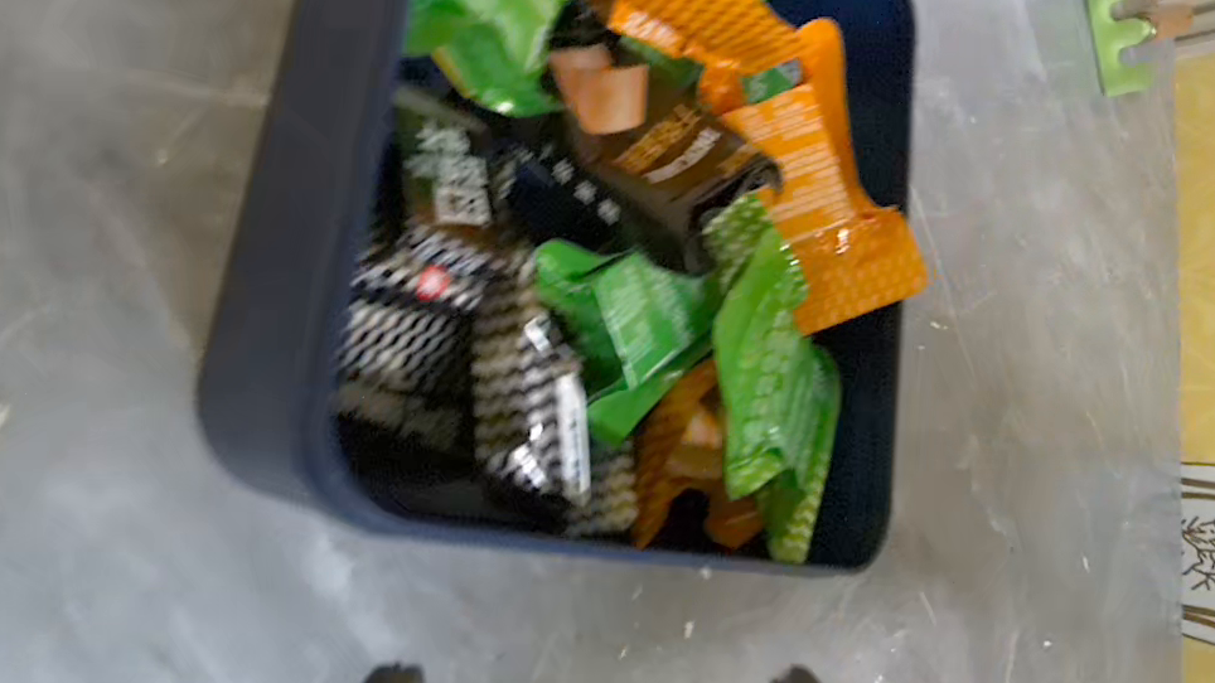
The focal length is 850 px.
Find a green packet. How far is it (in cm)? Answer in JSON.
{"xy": [777, 372], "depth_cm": 23.7}
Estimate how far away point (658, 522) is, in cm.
23.4
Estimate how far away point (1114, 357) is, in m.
0.553
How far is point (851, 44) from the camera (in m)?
0.297
